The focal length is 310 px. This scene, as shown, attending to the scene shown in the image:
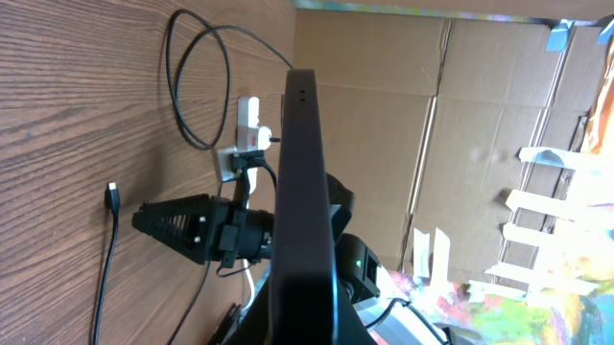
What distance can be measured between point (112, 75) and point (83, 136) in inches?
2.74

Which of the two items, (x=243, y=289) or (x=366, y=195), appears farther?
(x=366, y=195)

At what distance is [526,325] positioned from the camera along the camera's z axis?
1051mm

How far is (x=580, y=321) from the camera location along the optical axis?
101.1cm

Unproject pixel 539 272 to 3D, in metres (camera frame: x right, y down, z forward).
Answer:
(0.747, 0.321, 0.994)

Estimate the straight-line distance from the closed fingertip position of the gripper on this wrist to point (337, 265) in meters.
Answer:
0.286

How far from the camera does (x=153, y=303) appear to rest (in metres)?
0.432

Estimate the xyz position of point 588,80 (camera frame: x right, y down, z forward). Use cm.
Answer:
(77.0, -25.3, 84.7)

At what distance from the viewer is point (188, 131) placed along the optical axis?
0.454 m

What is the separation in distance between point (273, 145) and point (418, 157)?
0.451 m

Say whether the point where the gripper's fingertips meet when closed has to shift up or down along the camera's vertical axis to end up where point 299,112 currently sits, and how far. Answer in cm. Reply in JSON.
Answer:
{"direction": "up", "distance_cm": 5.5}

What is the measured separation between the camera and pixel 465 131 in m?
0.932

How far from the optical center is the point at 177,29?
400 millimetres

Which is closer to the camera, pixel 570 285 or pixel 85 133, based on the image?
pixel 85 133

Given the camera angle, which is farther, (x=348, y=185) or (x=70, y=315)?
(x=348, y=185)

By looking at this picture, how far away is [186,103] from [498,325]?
3.995 feet

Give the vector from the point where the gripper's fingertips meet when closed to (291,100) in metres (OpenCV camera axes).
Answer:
(-0.005, -0.061, 0.021)

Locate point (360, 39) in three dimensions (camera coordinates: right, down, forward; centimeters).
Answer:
(15.7, -39.9, 93.1)

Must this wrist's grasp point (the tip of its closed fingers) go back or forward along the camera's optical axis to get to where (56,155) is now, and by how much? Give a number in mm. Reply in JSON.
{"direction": "forward", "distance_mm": 170}

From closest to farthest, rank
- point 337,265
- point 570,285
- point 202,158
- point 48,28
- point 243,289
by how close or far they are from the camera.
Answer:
point 48,28 < point 337,265 < point 202,158 < point 243,289 < point 570,285

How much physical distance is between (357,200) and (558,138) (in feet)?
2.009

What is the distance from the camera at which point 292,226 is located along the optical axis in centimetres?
7.1

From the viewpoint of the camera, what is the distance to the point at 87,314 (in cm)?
32.2

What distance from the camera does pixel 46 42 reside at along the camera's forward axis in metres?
0.245

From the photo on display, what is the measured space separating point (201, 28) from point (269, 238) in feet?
1.063

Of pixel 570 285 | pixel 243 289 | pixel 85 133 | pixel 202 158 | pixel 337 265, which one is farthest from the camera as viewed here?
pixel 570 285

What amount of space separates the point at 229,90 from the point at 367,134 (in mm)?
536
